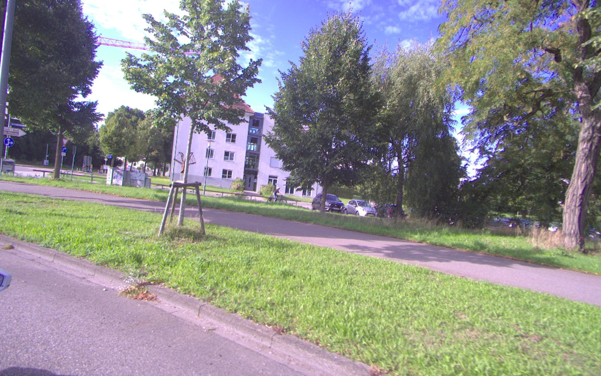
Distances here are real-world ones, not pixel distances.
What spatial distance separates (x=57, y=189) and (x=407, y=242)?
17065 millimetres

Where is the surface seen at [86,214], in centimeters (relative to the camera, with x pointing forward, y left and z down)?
(877, 610, 49)

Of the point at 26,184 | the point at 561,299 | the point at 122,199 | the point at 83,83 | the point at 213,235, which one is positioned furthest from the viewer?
the point at 26,184

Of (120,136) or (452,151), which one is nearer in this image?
(452,151)

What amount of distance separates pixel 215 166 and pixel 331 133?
37046 millimetres

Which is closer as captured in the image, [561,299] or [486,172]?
[561,299]

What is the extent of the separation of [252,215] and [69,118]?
54.1 feet

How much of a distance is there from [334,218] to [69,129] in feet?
62.5

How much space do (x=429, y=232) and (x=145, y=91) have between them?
35.1 feet

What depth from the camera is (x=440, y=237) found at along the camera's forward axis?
11538mm

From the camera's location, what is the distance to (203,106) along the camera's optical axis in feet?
22.6

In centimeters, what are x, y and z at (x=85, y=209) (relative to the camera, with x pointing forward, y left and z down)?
(972, 682, 39)

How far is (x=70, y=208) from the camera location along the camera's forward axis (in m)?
9.63

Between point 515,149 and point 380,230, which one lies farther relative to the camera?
point 515,149

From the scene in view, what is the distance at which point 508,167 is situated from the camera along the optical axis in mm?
18174

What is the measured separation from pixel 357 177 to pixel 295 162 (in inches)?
118

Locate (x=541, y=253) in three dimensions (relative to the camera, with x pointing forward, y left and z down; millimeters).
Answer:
(9652, -7502, 1722)

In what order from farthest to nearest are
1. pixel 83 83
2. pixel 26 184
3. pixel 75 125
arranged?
pixel 75 125, pixel 26 184, pixel 83 83

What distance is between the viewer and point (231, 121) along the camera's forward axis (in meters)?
7.10

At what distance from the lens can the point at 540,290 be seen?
20.3 feet

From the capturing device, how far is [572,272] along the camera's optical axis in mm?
8305

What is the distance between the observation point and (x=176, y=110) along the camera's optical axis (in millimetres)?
6504

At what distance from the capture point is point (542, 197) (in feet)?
57.6
